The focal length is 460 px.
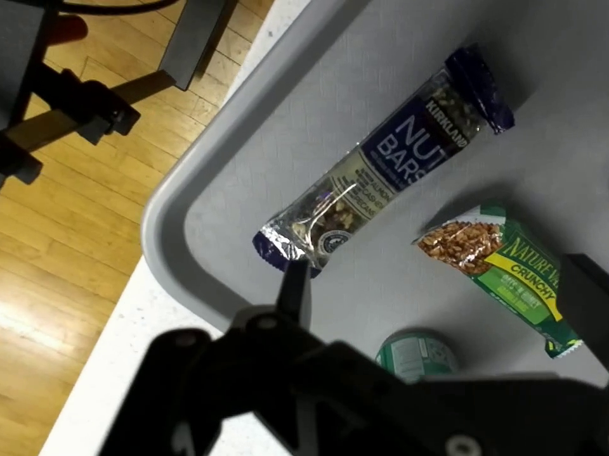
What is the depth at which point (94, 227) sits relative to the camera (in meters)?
1.377

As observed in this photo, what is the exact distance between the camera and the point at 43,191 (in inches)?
52.67

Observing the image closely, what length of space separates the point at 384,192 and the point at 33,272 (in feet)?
4.925

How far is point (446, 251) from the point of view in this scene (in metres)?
0.262

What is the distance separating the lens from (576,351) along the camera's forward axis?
12.02 inches

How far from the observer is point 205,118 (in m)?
1.198

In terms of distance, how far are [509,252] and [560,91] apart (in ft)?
0.291

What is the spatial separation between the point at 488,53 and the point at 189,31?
3.116 feet

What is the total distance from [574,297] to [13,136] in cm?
29.8

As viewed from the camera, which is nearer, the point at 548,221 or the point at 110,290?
the point at 548,221

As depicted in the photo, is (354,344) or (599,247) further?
(354,344)

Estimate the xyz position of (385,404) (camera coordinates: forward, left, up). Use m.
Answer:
(0.078, -0.014, -0.030)

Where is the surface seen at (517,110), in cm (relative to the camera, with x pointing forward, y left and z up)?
(23.4, -11.2, 6.2)

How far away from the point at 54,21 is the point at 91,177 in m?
1.126

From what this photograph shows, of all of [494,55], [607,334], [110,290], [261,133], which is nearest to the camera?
[607,334]

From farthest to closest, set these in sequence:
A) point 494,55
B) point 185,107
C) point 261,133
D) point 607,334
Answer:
point 185,107 > point 261,133 > point 494,55 > point 607,334

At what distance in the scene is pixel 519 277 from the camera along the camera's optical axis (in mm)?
256

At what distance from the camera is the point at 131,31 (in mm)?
1115

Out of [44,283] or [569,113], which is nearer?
[569,113]

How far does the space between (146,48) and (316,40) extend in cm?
103.7

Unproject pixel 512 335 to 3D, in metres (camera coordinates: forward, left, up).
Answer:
(0.303, -0.141, -0.073)

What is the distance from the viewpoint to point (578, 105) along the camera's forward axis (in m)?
0.229

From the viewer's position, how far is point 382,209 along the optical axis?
0.269m
